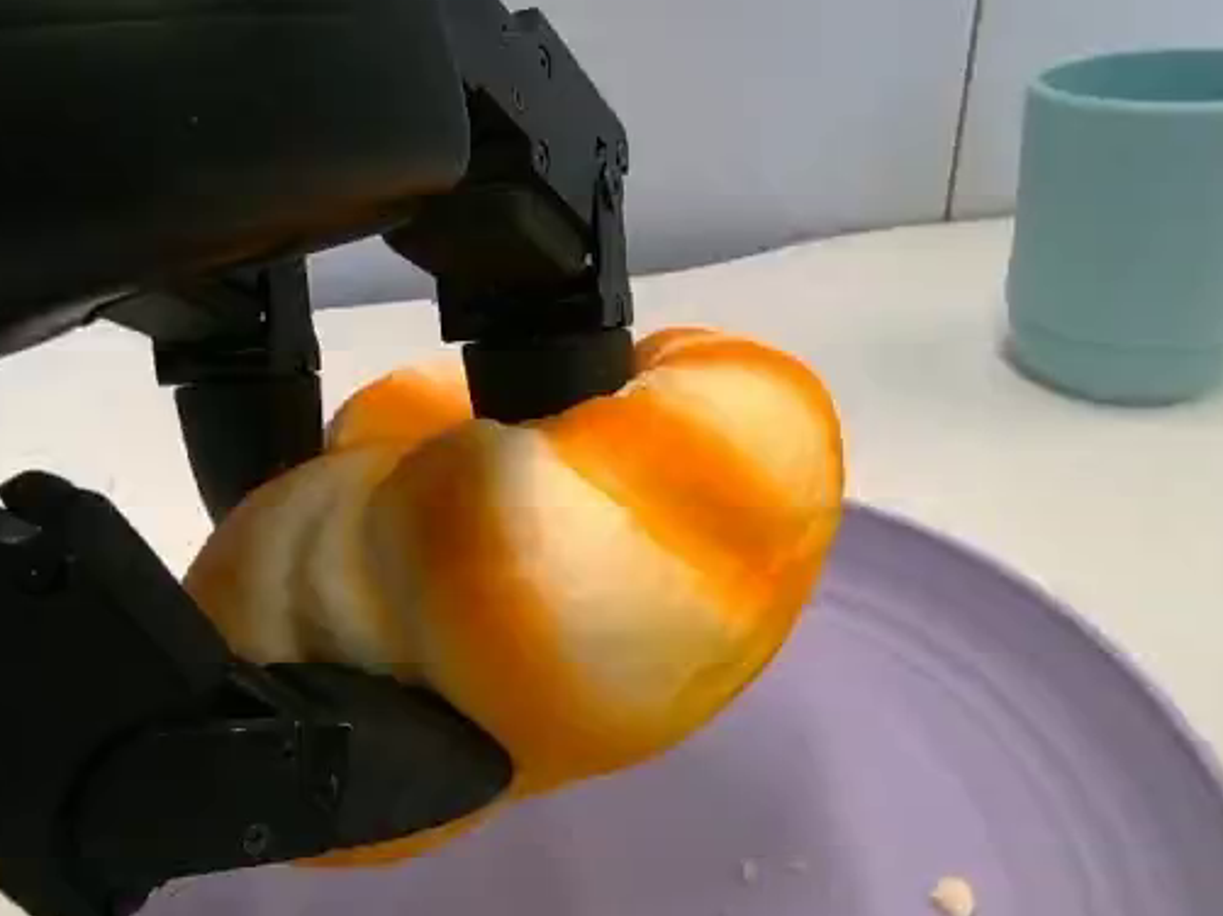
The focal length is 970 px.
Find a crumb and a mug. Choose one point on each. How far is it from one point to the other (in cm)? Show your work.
Crumb: at (953, 892), depth ~ 17.7 cm
Mug: at (1129, 281), depth ~ 28.5 cm
Offset across the image ~ 16.9 cm
Depth offset = 28.5 - 17.7 = 10.8 cm
Distance = sqrt(offset across the image**2 + depth offset**2) = sqrt(16.9**2 + 10.8**2) = 20.1 cm
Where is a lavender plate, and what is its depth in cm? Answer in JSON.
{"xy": [944, 727], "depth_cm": 20.4}
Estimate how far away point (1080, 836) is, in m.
0.175
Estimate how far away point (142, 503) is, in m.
0.340
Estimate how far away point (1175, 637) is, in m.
0.230
